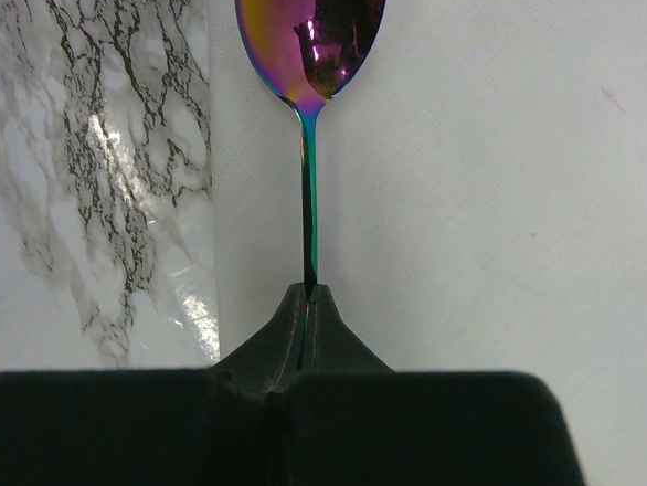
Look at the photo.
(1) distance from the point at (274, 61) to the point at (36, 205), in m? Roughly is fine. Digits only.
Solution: 0.10
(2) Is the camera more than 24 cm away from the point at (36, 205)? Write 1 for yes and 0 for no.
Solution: 0
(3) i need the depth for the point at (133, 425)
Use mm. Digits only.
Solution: 32
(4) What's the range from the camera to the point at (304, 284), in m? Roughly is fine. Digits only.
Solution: 0.14
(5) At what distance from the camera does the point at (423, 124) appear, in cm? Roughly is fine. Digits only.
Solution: 15
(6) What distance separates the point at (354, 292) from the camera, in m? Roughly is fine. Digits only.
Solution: 0.17
